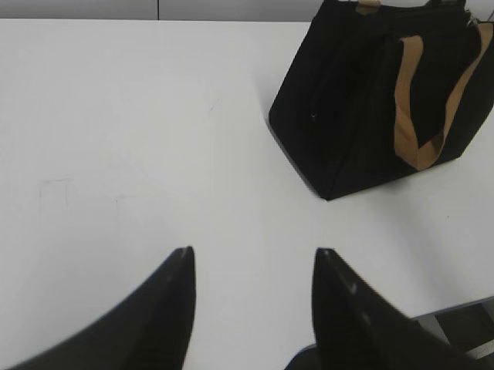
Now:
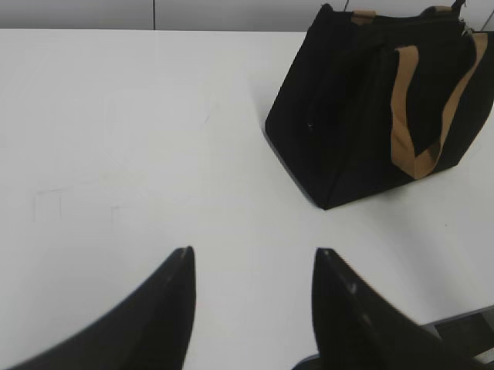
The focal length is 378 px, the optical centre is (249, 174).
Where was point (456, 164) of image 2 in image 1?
[459, 156]
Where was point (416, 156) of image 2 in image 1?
[419, 147]
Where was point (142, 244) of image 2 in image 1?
[146, 234]
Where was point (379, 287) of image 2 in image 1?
[380, 277]
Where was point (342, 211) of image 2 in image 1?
[344, 202]
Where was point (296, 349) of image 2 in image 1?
[298, 337]
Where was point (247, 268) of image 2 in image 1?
[250, 258]
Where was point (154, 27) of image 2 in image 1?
[158, 17]
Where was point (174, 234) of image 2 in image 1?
[177, 224]
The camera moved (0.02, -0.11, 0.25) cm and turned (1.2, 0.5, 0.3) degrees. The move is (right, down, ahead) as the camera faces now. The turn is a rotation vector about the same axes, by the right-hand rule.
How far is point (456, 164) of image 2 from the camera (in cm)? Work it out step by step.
Same point in image 1: (459, 156)
Lens distortion: small
With the camera's turn undone = (459, 156) rotated by (-1.2, -0.5, -0.3) degrees = (454, 163)
Disparity in x = 454 − 456 = -2 px, too small to triangulate
Depth ≈ 48.1 cm
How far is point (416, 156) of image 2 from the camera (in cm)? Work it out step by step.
Same point in image 1: (419, 147)
Lens distortion: small
With the camera's turn undone = (419, 147) rotated by (-1.2, -0.5, -0.3) degrees = (415, 154)
Disparity in y = 154 − 156 = -2 px, too small to triangulate
Depth ≈ 39.5 cm
